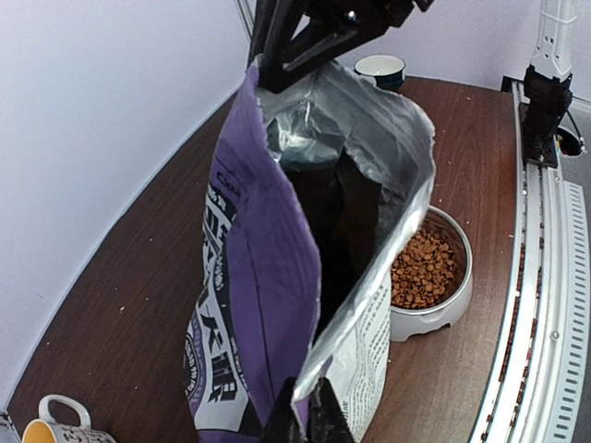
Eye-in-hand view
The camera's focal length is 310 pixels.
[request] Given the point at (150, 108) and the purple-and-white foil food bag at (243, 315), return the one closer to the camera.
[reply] purple-and-white foil food bag at (243, 315)
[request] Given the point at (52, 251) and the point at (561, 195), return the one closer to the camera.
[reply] point at (561, 195)
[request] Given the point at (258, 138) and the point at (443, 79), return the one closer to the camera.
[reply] point at (258, 138)
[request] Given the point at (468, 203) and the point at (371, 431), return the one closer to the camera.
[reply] point at (371, 431)
